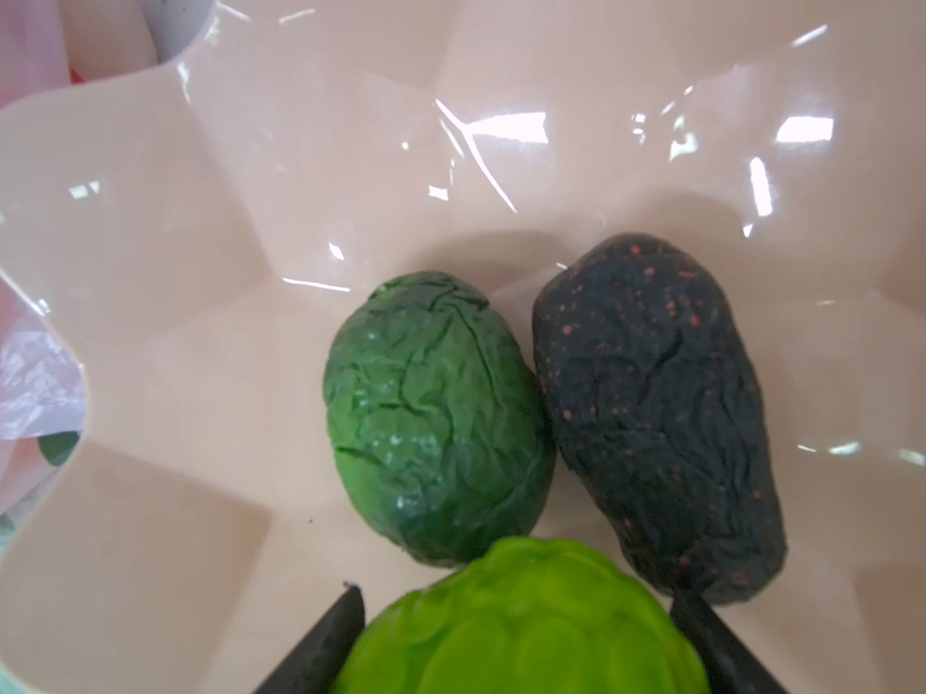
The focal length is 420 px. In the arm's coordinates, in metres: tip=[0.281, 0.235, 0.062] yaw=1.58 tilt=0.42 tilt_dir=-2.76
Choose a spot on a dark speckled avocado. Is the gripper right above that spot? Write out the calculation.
Dark speckled avocado: pixel (657, 420)
Spot straight below the gripper: (514, 615)
Offset right in the image ≈ 0.029 m
Offset up in the image ≈ 0.042 m
Image right, in the arm's axes = (cos(yaw), sin(yaw)) = (cos(1.58), sin(1.58)) = (-0.009, 1.000)
Image up, in the arm's axes = (-sin(yaw), cos(yaw)) = (-1.000, -0.009)
Move = offset right × image right + offset up × image up = 0.029 × (-0.009, 1.000) + 0.042 × (-1.000, -0.009) = (-0.042, 0.029) m
Target = tip + move = (0.281, 0.235) + (-0.042, 0.029) = (0.239, 0.264) m
Length of the move = √((-0.042)² + 0.029²) = 0.051 m
Lined up (within 0.02 m)? 0.051 ≥ 0.02, so no
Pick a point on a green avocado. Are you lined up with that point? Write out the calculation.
Green avocado: pixel (436, 417)
Spot straight below the gripper: (514, 615)
Offset right in the image ≈ -0.017 m
Offset up in the image ≈ 0.042 m
Image right, in the arm's axes = (cos(yaw), sin(yaw)) = (cos(1.58), sin(1.58)) = (-0.009, 1.000)
Image up, in the arm's axes = (-sin(yaw), cos(yaw)) = (-1.000, -0.009)
Move = offset right × image right + offset up × image up = -0.017 × (-0.009, 1.000) + 0.042 × (-1.000, -0.009) = (-0.042, -0.017) m
Target = tip + move = (0.281, 0.235) + (-0.042, -0.017) = (0.239, 0.218) m
Length of the move = √((-0.042)² + (-0.017)²) = 0.045 m
Lined up (within 0.02 m)? 0.045 ≥ 0.02, so no
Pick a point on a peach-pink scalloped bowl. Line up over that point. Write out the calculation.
Peach-pink scalloped bowl: pixel (129, 240)
Spot straight below the gripper: (514, 615)
Offset right in the image ≈ -0.102 m
Offset up in the image ≈ 0.083 m
Image right, in the arm's axes = (cos(yaw), sin(yaw)) = (cos(1.58), sin(1.58)) = (-0.009, 1.000)
Image up, in the arm's axes = (-sin(yaw), cos(yaw)) = (-1.000, -0.009)
Move = offset right × image right + offset up × image up = -0.102 × (-0.009, 1.000) + 0.083 × (-1.000, -0.009) = (-0.082, -0.103) m
Target = tip + move = (0.281, 0.235) + (-0.082, -0.103) = (0.199, 0.132) m
Length of the move = √((-0.082)² + (-0.103)²) = 0.132 m
Already lined up (within 0.02 m)? 0.132 ≥ 0.02, so no
